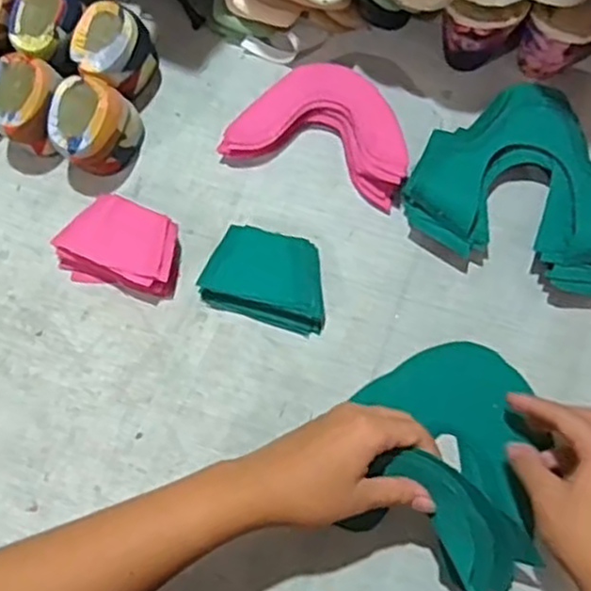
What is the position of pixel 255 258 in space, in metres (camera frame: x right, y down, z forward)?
(-0.030, -0.028, 0.546)

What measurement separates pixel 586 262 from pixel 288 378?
231 millimetres

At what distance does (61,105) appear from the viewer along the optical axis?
1.743ft

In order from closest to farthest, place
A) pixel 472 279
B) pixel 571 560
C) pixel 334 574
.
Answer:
1. pixel 571 560
2. pixel 334 574
3. pixel 472 279

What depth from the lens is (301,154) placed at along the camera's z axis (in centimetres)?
58.9

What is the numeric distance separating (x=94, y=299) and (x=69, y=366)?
53mm

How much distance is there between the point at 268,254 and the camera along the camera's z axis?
1.804 ft

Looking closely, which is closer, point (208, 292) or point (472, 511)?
point (472, 511)

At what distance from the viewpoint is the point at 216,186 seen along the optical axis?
58.3cm

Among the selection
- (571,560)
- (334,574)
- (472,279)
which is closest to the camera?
(571,560)

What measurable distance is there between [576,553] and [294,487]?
16.7 cm

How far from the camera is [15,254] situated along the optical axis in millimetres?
565

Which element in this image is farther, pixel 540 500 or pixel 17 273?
pixel 17 273

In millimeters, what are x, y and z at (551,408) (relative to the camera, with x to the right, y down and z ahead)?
(164, 73, 485)

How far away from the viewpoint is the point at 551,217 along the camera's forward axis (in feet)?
1.78

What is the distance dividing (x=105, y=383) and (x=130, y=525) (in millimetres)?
175

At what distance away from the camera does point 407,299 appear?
1.850 feet

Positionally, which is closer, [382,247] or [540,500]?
[540,500]

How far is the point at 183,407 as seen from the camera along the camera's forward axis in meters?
0.54

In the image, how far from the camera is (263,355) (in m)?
0.55

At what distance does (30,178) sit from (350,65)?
27.7 cm

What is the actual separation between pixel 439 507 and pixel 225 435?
0.16 m

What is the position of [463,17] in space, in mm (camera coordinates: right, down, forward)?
(119, -198, 529)
